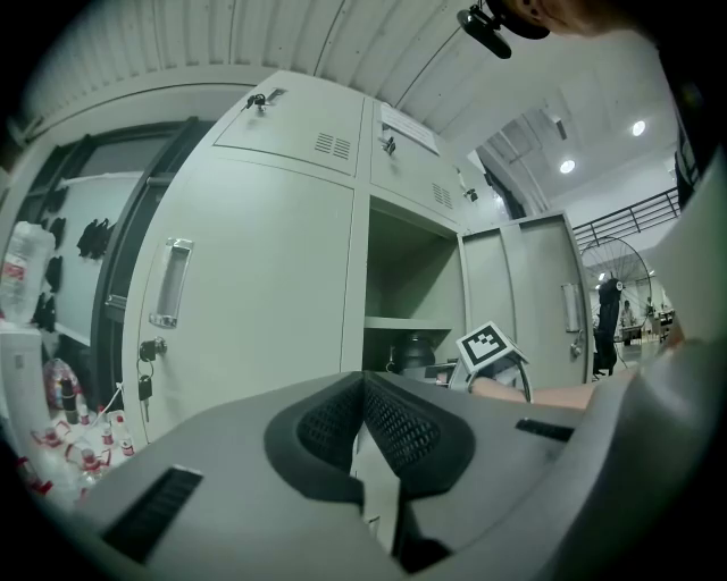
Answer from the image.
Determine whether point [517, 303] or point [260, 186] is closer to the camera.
point [260, 186]
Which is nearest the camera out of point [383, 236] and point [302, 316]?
point [302, 316]
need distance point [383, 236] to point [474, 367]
394 mm
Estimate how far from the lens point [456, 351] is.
373 mm
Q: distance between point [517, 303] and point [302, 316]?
395 mm
